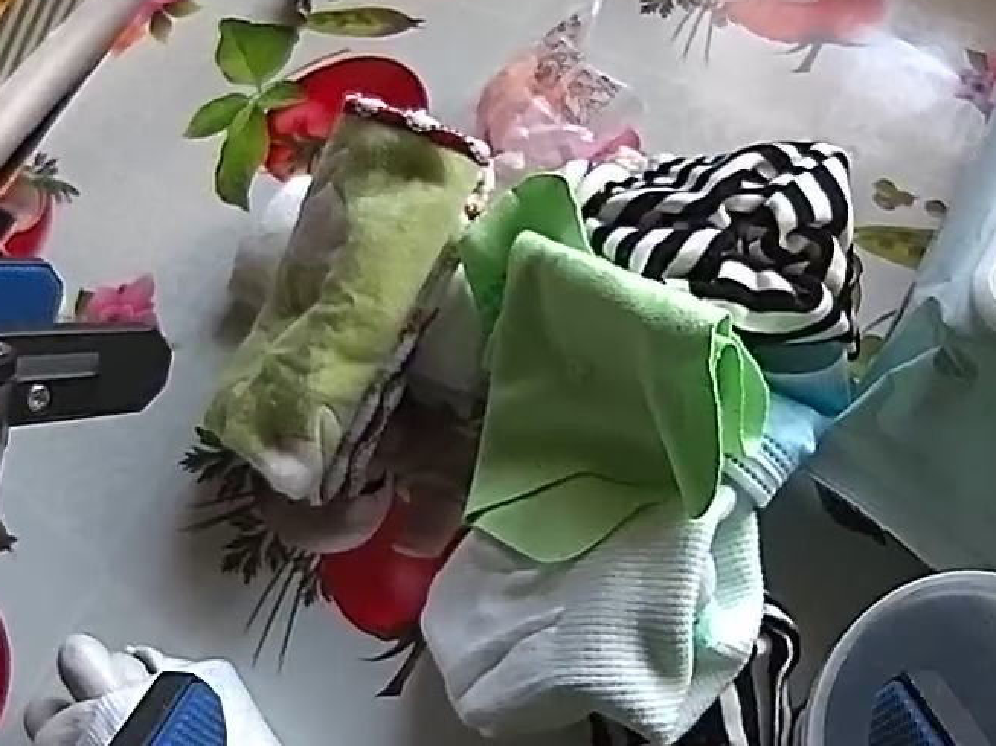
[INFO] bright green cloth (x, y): (601, 415)
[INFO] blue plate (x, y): blue plate not visible
